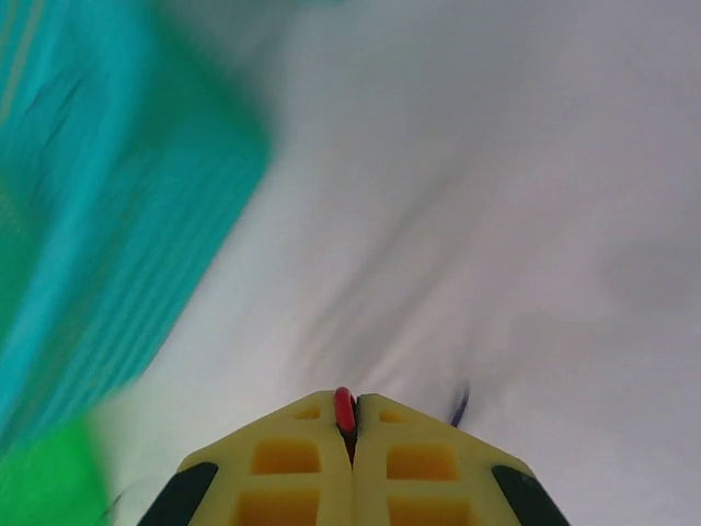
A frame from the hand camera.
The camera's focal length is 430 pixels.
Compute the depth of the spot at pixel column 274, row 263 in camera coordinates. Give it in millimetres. Approx. 226 millimetres
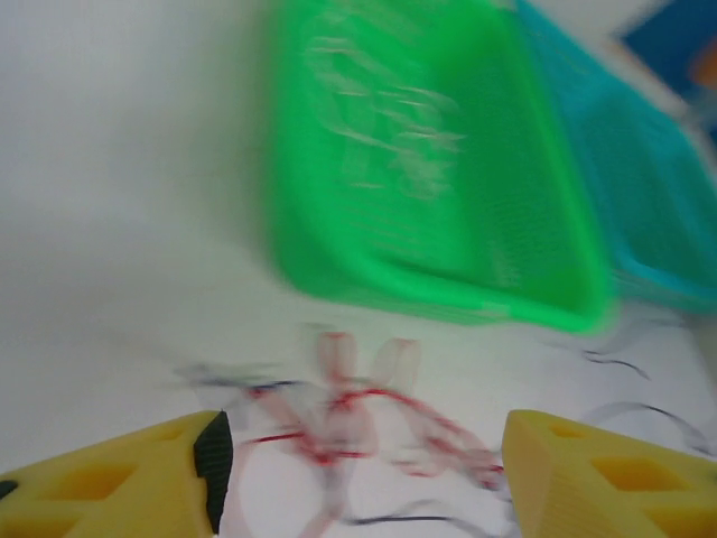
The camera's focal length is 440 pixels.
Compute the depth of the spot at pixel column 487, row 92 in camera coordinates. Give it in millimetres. Approx. 430 millimetres
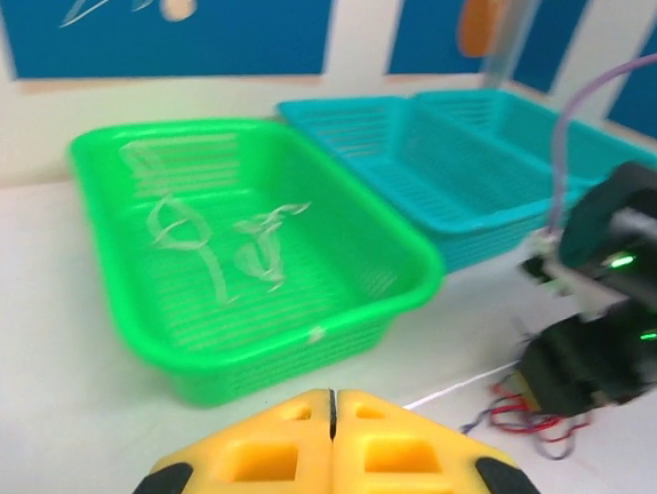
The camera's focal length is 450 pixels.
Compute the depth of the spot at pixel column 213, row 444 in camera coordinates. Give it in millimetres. Approx. 69 millimetres
